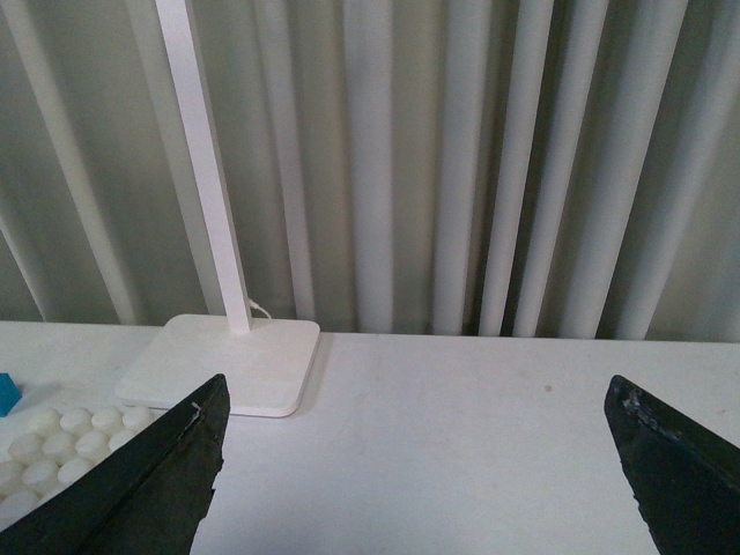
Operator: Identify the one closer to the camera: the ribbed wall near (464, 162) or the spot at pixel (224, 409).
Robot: spot at pixel (224, 409)
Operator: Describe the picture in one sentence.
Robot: Two dark gripper fingers reach over a white table holding a white stand, a bumpy off-white object and part of a small blue item, with pale vertical folds behind.
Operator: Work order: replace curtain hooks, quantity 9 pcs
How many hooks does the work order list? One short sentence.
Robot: The work order lists 9 pcs.
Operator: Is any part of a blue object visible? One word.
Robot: Yes
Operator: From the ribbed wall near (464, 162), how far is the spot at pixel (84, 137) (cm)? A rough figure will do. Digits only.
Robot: 45
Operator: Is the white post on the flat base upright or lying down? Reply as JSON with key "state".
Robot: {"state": "upright"}
